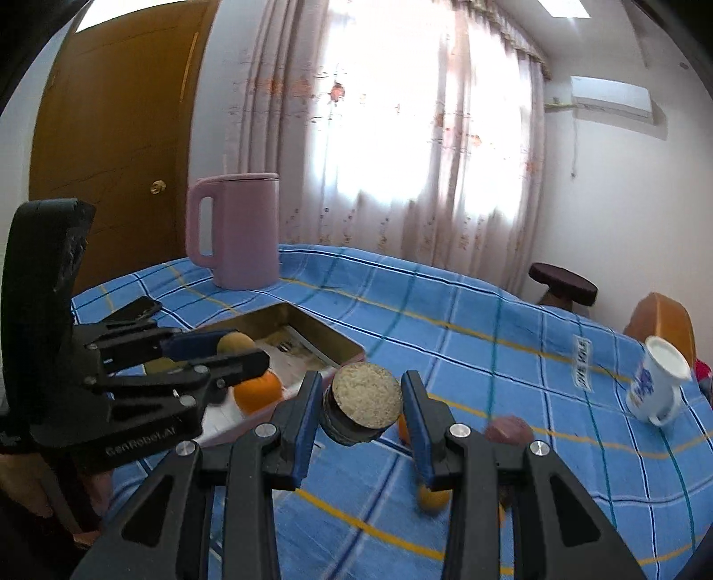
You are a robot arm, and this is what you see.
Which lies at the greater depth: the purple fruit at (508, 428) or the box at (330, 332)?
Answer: That's the box.
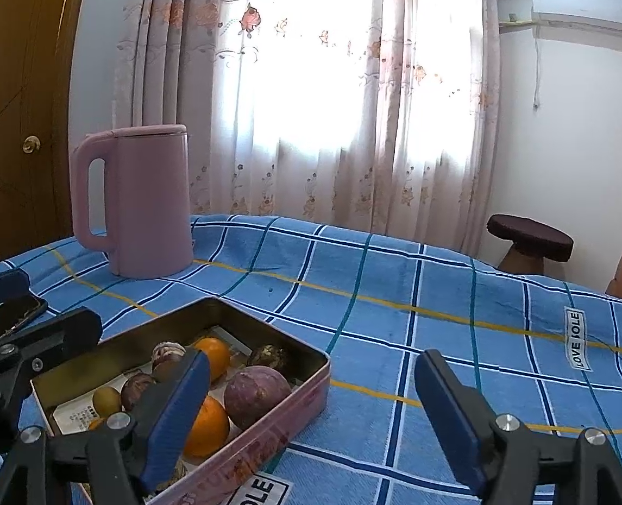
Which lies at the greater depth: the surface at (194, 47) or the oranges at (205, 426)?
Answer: That's the surface at (194, 47).
